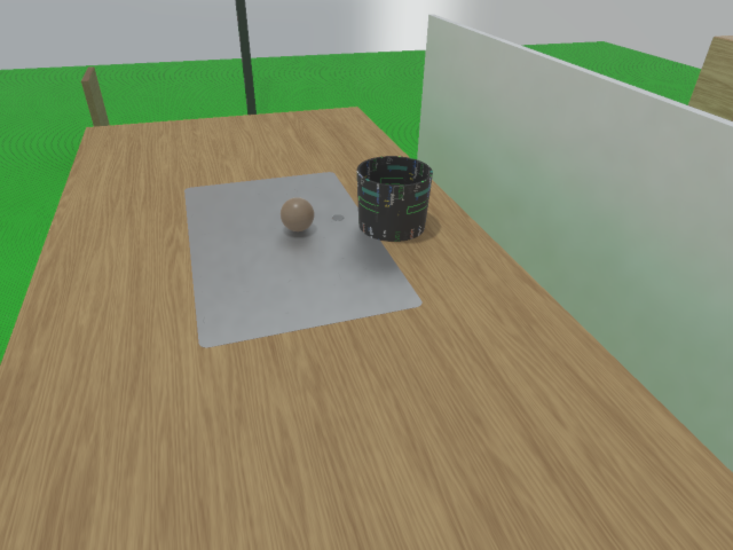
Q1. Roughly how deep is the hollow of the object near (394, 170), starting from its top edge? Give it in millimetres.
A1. 111 millimetres

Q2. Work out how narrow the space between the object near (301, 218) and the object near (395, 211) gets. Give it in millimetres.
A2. 87 millimetres

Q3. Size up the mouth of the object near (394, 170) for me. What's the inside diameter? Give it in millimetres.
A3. 136 millimetres

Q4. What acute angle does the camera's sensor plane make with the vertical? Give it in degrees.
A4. 34°

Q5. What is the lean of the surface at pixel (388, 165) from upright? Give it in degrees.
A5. 2°

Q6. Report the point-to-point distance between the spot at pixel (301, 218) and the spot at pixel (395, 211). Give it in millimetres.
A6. 180 millimetres

